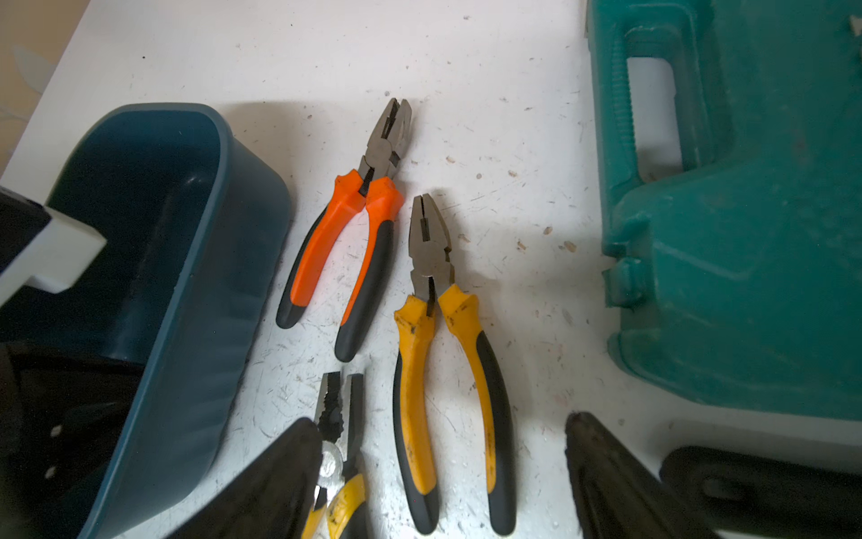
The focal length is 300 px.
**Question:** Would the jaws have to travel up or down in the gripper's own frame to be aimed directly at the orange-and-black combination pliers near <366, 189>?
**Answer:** up

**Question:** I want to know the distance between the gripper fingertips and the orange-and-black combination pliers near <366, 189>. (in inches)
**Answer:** 6.1

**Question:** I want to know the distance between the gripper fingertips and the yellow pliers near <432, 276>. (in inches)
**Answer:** 3.4

